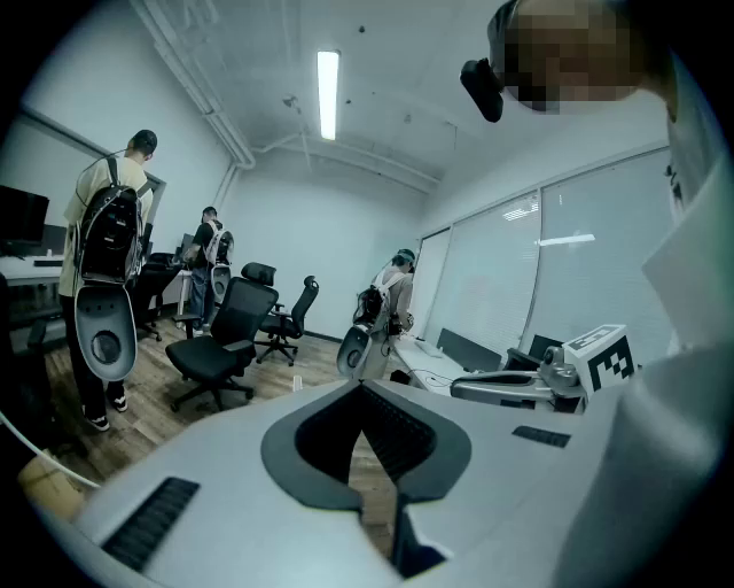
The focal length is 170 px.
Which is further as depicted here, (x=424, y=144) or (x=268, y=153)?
(x=268, y=153)

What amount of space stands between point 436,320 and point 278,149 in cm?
418.1

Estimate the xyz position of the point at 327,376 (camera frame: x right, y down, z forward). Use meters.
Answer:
(-0.463, 1.010, 2.036)

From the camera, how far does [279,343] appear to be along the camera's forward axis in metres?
2.107

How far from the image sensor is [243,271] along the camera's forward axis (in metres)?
1.357

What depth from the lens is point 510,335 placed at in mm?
1048

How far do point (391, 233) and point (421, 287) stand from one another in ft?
4.002

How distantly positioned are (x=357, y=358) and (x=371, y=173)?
333.0cm

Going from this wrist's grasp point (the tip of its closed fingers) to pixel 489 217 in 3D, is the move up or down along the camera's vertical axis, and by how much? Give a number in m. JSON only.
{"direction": "up", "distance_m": 0.873}

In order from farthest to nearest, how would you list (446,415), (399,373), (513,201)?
(399,373), (513,201), (446,415)

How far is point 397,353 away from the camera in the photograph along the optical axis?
1446mm

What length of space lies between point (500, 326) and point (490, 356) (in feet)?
0.821

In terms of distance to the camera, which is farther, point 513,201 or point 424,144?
point 424,144

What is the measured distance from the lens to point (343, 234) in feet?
9.960

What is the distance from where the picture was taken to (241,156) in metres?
2.129

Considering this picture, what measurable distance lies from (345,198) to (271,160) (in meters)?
1.724

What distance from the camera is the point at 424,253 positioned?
9.503 feet

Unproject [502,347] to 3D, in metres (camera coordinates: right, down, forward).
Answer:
(1.051, 0.394, 1.084)

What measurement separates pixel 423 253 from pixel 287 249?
7.932 feet

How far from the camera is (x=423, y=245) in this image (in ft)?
9.844

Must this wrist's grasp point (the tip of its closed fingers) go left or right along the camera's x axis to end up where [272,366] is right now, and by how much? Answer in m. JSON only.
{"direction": "left", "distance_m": 1.092}

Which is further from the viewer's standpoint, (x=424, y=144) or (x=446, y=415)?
(x=424, y=144)

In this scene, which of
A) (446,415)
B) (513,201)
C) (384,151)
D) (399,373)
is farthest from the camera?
(384,151)

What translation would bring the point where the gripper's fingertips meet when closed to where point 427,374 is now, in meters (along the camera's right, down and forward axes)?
(0.412, 0.479, 0.956)

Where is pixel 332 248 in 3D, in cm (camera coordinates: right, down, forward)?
(-58.1, -84.2, 302.4)

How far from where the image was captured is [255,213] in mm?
2706

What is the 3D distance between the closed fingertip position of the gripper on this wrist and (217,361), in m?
1.314
